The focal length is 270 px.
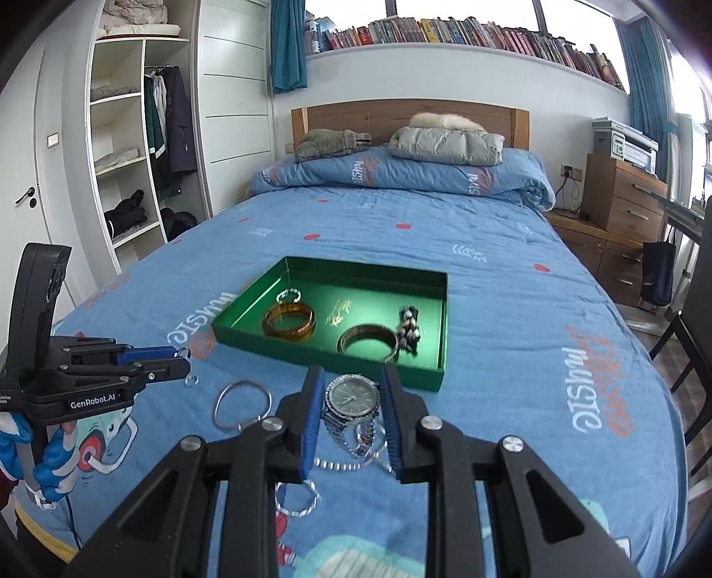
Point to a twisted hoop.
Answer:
(296, 498)

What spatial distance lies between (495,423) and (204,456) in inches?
10.43

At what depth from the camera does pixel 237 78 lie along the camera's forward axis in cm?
125.4

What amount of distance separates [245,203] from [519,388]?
1.318m

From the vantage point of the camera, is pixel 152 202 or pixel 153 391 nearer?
pixel 153 391

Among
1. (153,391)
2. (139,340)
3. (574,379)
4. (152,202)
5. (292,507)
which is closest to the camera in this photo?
(292,507)

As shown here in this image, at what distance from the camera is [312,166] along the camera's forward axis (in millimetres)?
1280

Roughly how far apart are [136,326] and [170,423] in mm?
268

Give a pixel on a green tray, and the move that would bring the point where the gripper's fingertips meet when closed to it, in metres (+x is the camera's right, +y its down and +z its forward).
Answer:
[321,354], offset (-0.035, 0.023, 0.164)

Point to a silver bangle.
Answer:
(243,405)

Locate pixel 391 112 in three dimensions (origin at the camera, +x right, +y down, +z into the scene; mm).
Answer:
(245, -1162, 1396)

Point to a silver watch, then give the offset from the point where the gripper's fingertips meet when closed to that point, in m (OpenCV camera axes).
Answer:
(352, 400), offset (-0.001, 0.006, -0.020)

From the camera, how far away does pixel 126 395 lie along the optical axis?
114 millimetres

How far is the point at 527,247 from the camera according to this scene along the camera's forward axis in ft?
2.023

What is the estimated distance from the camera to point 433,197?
1.062m

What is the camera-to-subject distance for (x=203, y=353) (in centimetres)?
33.6

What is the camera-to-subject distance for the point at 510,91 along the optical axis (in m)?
1.081

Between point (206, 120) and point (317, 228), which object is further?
point (206, 120)

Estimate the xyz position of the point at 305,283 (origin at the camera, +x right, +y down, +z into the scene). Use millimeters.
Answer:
(-83, -28, 477)

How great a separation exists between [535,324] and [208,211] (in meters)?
1.692

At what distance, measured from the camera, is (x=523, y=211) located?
0.951 meters
